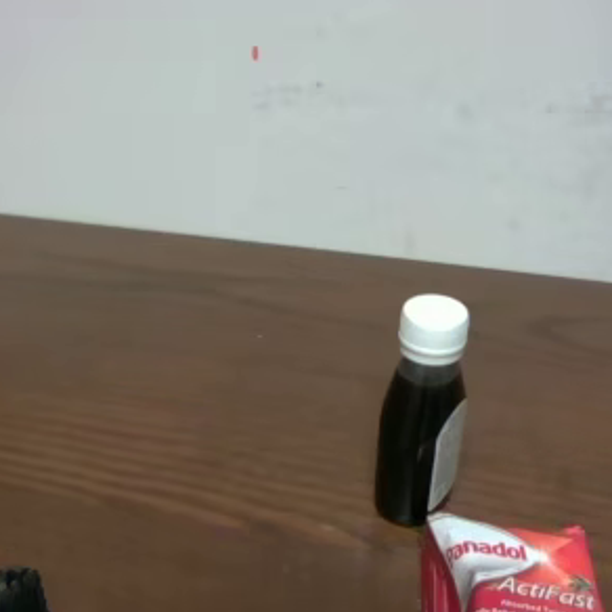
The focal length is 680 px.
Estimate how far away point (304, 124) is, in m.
0.581
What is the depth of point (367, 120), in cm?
57.0
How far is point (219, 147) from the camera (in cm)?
60.8
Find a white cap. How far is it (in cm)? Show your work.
Position in the image: (436, 317)
Edges: (433, 294), (433, 363)
Size in the image = 363 − 294 = 69 px
Actual size ≈ 3.1 cm
Distance = focal length × actual size ÷ size in the image = 680 × 3.1 ÷ 69 = 30.6 cm
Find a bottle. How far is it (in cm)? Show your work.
Position in the image: (422, 420)
Edges: (384, 404), (463, 417)
Size in the image = √((463 − 384)² + (417 − 404)²) = 80 px
Actual size ≈ 3.7 cm
Distance = focal length × actual size ÷ size in the image = 680 × 3.7 ÷ 80 = 31.4 cm
